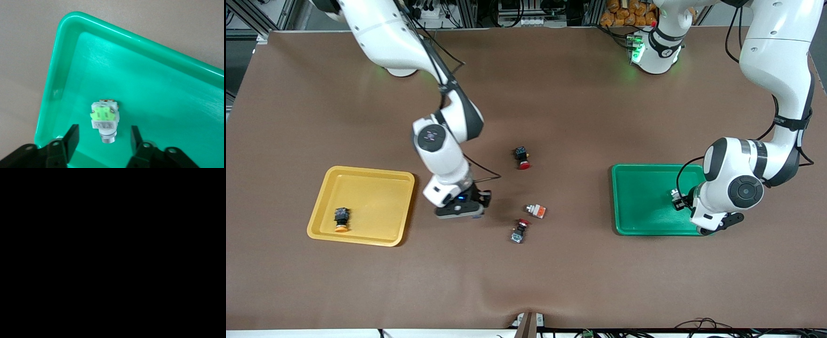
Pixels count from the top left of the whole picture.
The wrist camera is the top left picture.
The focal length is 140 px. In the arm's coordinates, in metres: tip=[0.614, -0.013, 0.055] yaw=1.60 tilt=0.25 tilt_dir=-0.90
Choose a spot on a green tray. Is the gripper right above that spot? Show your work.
Green tray: at (66, 63)
Where the gripper would land: (110, 124)
Error right in the image ≈ -0.070 m
Error up in the image ≈ 0.085 m
Image right, in the arm's axes = (cos(yaw), sin(yaw)) = (cos(1.60), sin(1.60)) = (-0.029, 1.000)
Image up, in the arm's axes = (-sin(yaw), cos(yaw)) = (-1.000, -0.029)
Move = error right × image right + error up × image up = -0.070 × (-0.029, 1.000) + 0.085 × (-1.000, -0.029) = (-0.083, -0.072) m
Goal = tip + move = (0.614, -0.013) + (-0.083, -0.072) = (0.531, -0.085) m
Length of the move = √((-0.083)² + (-0.072)²) = 0.110 m
Lined up (within 0.02 m)? 0.110 ≥ 0.02, so no
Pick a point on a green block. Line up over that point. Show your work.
Green block: at (104, 118)
Where the gripper would land: (110, 124)
Error right in the image ≈ -0.008 m
Error up in the image ≈ 0.008 m
Image right, in the arm's axes = (cos(yaw), sin(yaw)) = (cos(1.60), sin(1.60)) = (-0.029, 1.000)
Image up, in the arm's axes = (-sin(yaw), cos(yaw)) = (-1.000, -0.029)
Move = error right × image right + error up × image up = -0.008 × (-0.029, 1.000) + 0.008 × (-1.000, -0.029) = (-0.008, -0.008) m
Goal = tip + move = (0.614, -0.013) + (-0.008, -0.008) = (0.606, -0.021) m
Length of the move = √((-0.008)² + (-0.008)²) = 0.011 m
Lined up already (within 0.02 m)? 0.011 < 0.02, so yes
